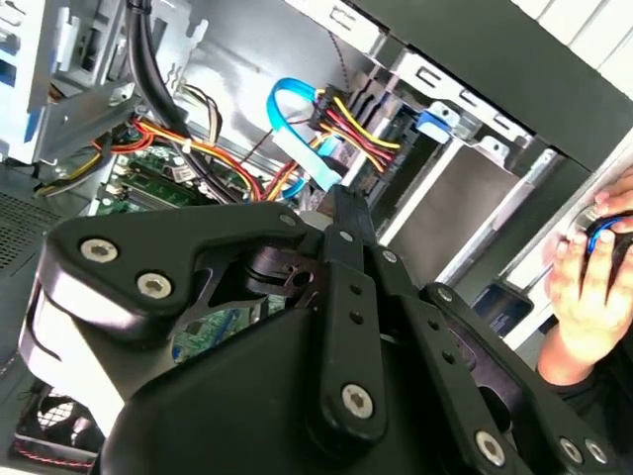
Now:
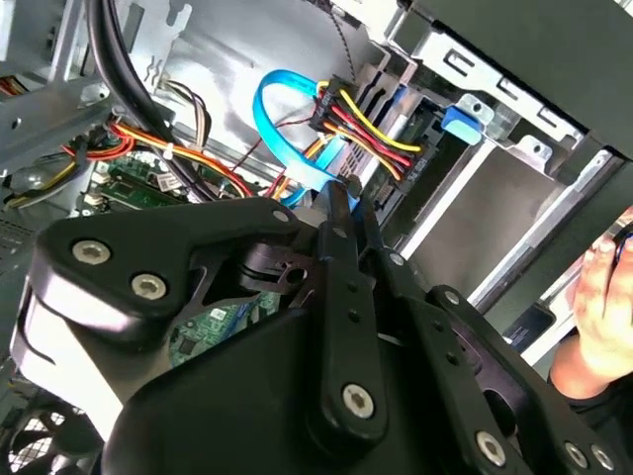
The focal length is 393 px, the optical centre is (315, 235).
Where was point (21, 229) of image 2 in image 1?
[50, 214]
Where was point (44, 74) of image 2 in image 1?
[75, 78]
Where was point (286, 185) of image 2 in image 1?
[286, 179]
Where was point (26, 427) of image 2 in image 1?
[49, 394]
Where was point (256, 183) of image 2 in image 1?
[260, 177]
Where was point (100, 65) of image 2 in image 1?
[135, 74]
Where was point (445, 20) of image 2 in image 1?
[416, 44]
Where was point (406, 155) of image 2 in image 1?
[388, 151]
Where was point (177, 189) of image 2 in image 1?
[189, 181]
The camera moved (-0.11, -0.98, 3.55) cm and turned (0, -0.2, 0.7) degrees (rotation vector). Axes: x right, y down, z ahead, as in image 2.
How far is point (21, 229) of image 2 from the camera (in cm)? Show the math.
In image 1: (50, 214)
Lens distortion: small
Without the rotation = (50, 214) rotated by (0, 0.2, -0.7) degrees = (52, 217)
Parallax in x = 52 - 21 = 31 px
Pixels from centre = 52 - 315 = -263 px
Depth = (focal length · move right - pixels from centre · move ahead) / parallax = (393 · (-0.11) - (-263) · 3.55) / 31 = (-43.23 - (-933.65)) / 31 = 890.42 / 31 = 28.7 cm
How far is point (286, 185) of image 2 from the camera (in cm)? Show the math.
In image 1: (286, 179)
Lens distortion: small
Without the rotation = (286, 179) rotated by (0, 0.2, -0.7) degrees = (287, 179)
Parallax in y = 179 - 185 = -6 px, too small to triangulate
Estimated depth ≈ 26.7 cm
